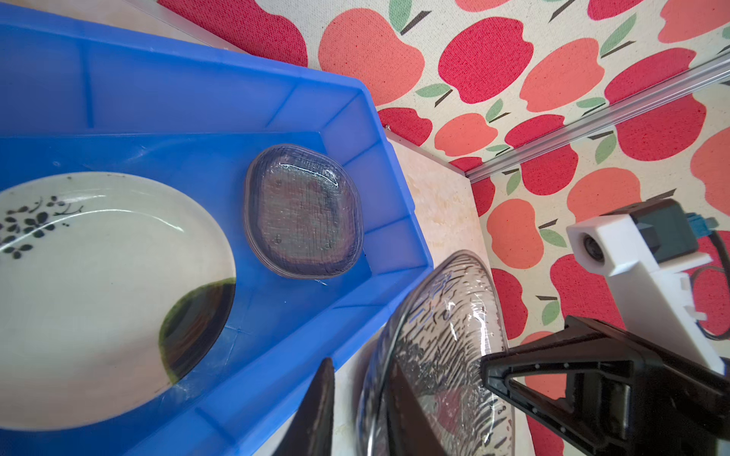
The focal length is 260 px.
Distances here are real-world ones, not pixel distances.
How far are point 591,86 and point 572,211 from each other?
0.882 ft

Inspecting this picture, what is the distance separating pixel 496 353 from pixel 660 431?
0.08 metres

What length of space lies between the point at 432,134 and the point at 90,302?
618 mm

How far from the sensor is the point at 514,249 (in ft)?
2.38

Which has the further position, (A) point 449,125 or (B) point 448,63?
(A) point 449,125

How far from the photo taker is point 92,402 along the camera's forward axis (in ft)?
0.52

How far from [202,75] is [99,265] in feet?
0.49

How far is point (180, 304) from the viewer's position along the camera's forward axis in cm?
20.5

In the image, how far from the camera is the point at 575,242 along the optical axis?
7.28 inches

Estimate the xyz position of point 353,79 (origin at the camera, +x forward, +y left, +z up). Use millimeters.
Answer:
(305, 8, 160)

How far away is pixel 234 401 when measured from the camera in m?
0.19

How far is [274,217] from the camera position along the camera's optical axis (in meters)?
0.27

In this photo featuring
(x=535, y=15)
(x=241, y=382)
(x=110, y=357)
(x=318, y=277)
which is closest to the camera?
(x=110, y=357)

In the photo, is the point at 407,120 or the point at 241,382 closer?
the point at 241,382

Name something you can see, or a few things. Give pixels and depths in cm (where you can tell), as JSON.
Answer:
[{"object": "clear textured glass plate", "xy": [446, 355]}, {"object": "cream floral plate", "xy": [99, 276], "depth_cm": 17.9}, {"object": "bin", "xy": [276, 355], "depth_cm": 23.4}, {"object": "smoky glass plate", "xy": [302, 213]}]

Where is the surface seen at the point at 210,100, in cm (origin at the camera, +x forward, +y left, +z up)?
(21.9, 12.8, 9.9)

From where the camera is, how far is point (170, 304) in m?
0.20

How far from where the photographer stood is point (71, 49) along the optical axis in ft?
0.45
